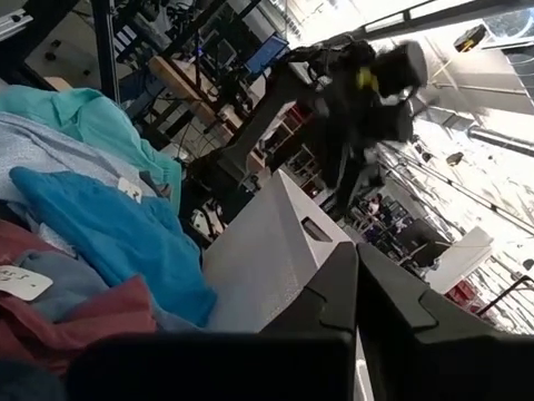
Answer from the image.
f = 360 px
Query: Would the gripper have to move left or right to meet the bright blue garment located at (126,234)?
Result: left
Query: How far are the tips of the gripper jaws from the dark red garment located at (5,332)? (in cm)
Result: 24.3
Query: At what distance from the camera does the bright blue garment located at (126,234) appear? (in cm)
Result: 38.3
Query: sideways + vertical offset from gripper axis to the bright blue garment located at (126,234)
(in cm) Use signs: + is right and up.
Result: [-21.3, -11.3]
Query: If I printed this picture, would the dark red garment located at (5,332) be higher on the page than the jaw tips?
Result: no
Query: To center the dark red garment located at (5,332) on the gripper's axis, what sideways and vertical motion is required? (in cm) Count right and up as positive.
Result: [-20.5, -10.1]
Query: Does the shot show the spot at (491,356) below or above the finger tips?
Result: below
